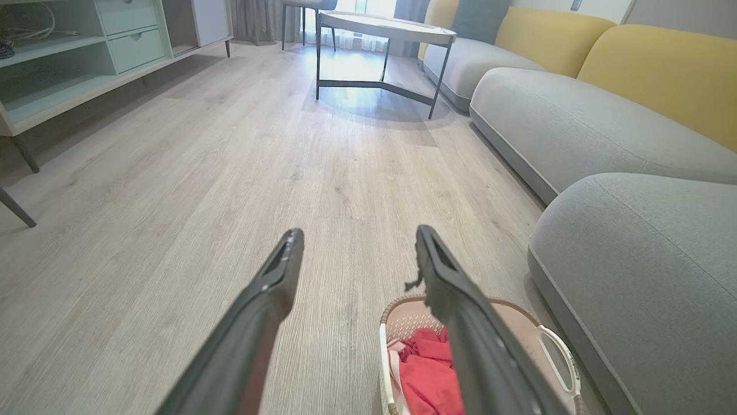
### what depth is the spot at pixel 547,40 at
77.0 inches.

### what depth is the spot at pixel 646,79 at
50.3 inches.

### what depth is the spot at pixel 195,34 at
69.7 inches.

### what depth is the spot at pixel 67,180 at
35.4 inches.

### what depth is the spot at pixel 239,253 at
29.5 inches.

